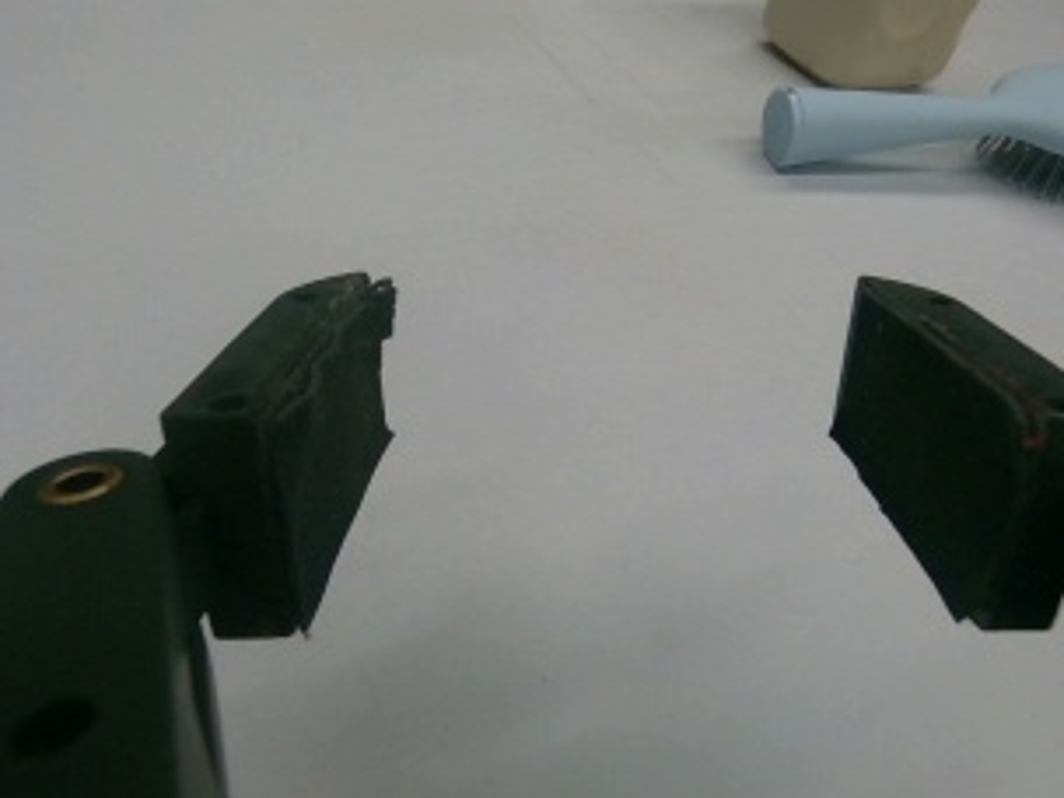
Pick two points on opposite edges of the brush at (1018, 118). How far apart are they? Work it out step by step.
Real size ≈ 4.9 cm
Edges: (1018, 71), (1018, 183)
Size in the image = 183 - 71 = 112 px
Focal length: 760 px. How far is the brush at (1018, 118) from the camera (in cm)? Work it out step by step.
Distance = focal length * real size / size in the image = 760 * 4.9 / 112 = 33.3 cm
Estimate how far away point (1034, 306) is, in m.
0.27
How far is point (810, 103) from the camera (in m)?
0.29
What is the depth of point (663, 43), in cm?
39.9
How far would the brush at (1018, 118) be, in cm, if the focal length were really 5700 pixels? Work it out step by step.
Distance = focal length * real size / size in the image = 5700 * 4.9 / 112 = 249.4 cm
